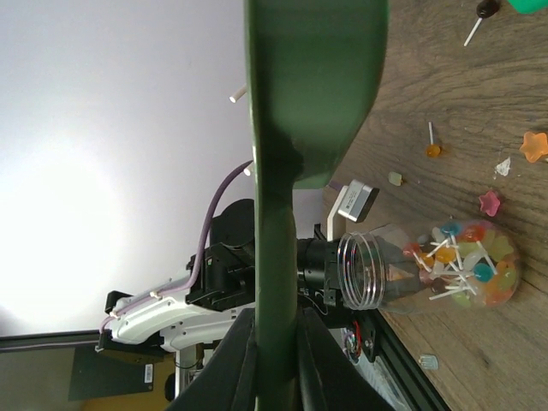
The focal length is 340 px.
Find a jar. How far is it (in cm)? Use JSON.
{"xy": [451, 265], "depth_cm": 25.6}
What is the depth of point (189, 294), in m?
0.41
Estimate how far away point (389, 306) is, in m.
0.28
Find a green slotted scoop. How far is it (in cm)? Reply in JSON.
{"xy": [317, 51], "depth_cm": 6.6}
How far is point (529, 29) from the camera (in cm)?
24.6
